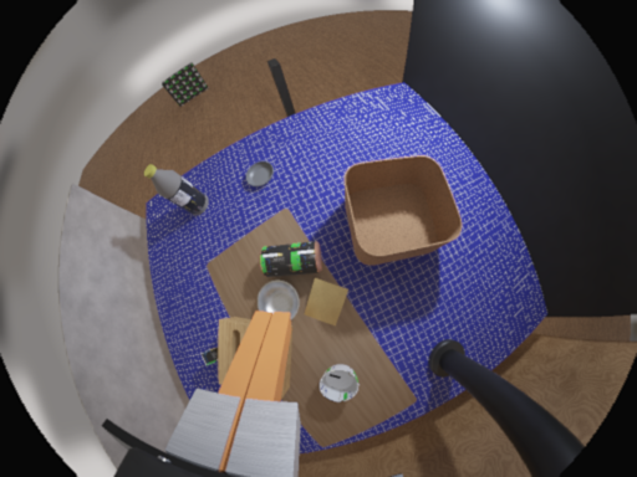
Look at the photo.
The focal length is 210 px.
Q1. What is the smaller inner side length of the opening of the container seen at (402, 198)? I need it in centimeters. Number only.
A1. 18

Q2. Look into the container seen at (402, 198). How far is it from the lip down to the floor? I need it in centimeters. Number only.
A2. 12

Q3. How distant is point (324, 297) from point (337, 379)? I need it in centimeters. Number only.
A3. 19

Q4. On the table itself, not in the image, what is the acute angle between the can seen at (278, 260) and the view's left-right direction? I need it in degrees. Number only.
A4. 4

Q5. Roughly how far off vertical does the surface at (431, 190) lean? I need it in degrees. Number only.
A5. 0

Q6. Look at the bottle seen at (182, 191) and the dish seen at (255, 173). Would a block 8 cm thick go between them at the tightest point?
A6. Yes

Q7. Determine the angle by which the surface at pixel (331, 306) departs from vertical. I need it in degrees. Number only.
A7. 71

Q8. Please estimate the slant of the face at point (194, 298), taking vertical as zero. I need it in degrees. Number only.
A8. 90

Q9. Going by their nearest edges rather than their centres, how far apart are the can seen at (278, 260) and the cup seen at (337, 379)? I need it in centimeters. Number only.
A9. 20

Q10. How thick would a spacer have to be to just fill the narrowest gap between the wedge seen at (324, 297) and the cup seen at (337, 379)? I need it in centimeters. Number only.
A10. 9

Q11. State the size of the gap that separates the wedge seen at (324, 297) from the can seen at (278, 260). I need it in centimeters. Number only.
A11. 1

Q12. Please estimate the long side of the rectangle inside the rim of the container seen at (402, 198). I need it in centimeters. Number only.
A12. 20

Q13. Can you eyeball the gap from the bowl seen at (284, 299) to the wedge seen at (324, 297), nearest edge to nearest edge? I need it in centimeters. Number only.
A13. 2

